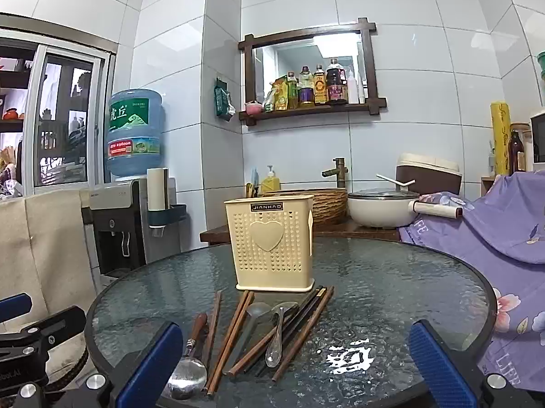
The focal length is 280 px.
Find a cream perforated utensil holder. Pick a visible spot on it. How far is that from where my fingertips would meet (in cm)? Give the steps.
Where the fingertips would meet: at (296, 317), depth: about 12.9 cm
Cream perforated utensil holder: at (270, 231), depth: about 44.7 cm
Ahead = object depth - fingertip depth = 44.7 - 12.9 = 31.8 cm
Right of the fingertips: about -3.9 cm
Down from the fingertips: about -5.1 cm
Straight-line distance = sqrt(ahead^2 + right^2 + down^2) = sqrt(31.8^2 + (-3.9)^2 + (-5.1)^2) = 32.4 cm
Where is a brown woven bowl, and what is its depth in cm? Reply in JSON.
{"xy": [330, 202], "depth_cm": 106.5}
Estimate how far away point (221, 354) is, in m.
0.282
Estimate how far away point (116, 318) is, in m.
0.368
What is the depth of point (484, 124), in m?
1.113
